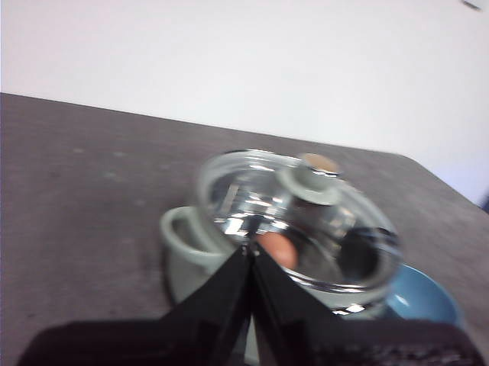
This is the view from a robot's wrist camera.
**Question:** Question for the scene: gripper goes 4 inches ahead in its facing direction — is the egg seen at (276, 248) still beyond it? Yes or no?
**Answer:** yes

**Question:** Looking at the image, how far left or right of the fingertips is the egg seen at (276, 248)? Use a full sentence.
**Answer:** Lining my fingers up with the egg seen at (276, 248) takes a sideways move of 0.032 metres right.

